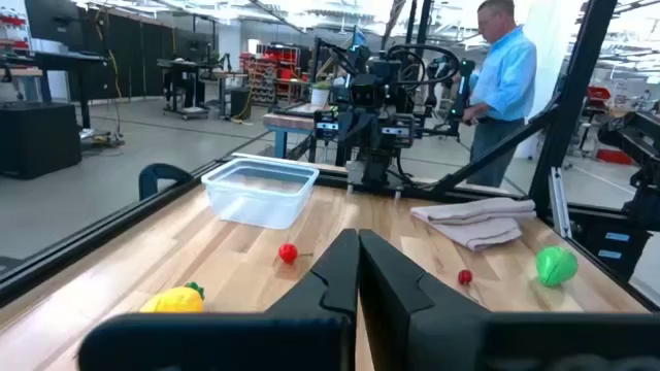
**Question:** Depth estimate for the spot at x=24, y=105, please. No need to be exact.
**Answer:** Approx. 310 centimeters.

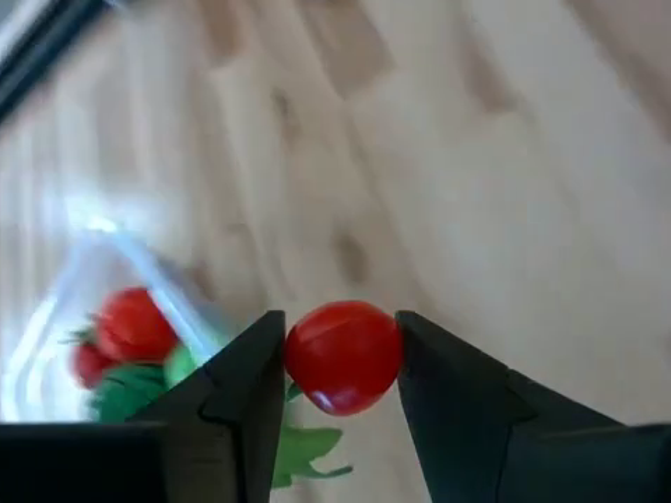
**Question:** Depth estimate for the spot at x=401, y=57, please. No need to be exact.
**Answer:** Approx. 28 centimeters.

